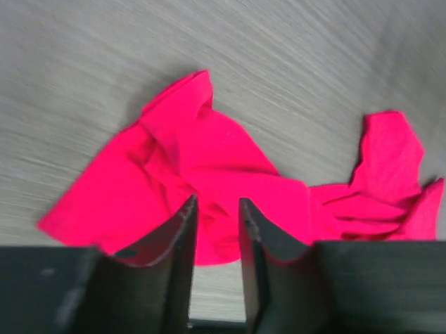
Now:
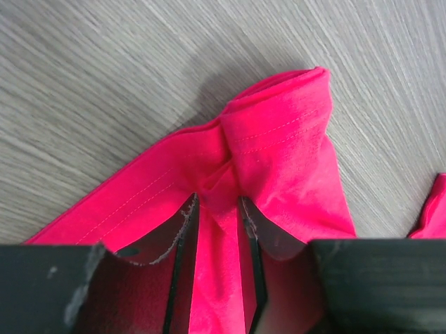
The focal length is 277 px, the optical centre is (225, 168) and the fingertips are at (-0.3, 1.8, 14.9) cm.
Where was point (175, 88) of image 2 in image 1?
[109, 108]
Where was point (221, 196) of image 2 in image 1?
[157, 165]
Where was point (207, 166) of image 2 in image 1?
[142, 150]
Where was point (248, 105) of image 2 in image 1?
[153, 107]
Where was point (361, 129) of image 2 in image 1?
[266, 98]
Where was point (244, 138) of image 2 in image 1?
[159, 128]
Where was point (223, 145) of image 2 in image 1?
[148, 135]
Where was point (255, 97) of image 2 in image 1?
[154, 102]
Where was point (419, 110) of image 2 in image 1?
[319, 70]
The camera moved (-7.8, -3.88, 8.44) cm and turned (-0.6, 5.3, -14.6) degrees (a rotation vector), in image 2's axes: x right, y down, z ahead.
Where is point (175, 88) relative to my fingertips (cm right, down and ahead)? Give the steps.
In image 1: (109, 108)
Lens distortion: small
Corrected for the turn = (109, 108) rotated by (0.6, -5.3, 14.6) degrees = (98, 71)
Shift in x = 98 - 175 = -77 px
Pixels from centre = 98 - 225 = -127 px
Depth = (focal length · move right - pixels from centre · move ahead) / shift = (277 · (-7.8) - (-127) · 8.44) / (-77) = (-2160.6 - (-1071.88)) / (-77) = -1088.72 / (-77) = 14.1 cm
Right of the camera = (x - centre x) · depth / focal length = (175 - 225) · 14.1 / 277 = -2.5 cm
Down from the camera = (y - centre y) · depth / focal length = (88 - 168) · 14.1 / 277 = -4.1 cm
Offset = (right, down, depth) - fingertips = (-2.5, -4.1, 14.1) - (-0.3, 1.8, 14.9) = (-2.2, -5.9, -0.8) cm
Would the fingertips close on that exact spot? no
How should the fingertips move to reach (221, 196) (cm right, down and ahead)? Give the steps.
In image 1: (157, 165)
Lens distortion: small
Corrected for the turn = (157, 165) rotated by (0.6, -5.3, 14.6) degrees = (133, 141)
Shift in x = 133 - 221 = -88 px
Pixels from centre = 133 - 225 = -92 px
Depth = (focal length · move right - pixels from centre · move ahead) / shift = (277 · (-7.8) - (-92) · 8.44) / (-88) = (-2160.6 - (-776.48)) / (-88) = -1384.12 / (-88) = 15.7 cm
Right of the camera = (x - centre x) · depth / focal length = (221 - 225) · 15.7 / 277 = -0.2 cm
Down from the camera = (y - centre y) · depth / focal length = (196 - 168) · 15.7 / 277 = 1.6 cm
Offset = (right, down, depth) - fingertips = (-0.2, 1.6, 15.7) - (-0.3, 1.8, 14.9) = (0.1, -0.2, 0.8) cm
Would the fingertips close on that exact spot? maybe
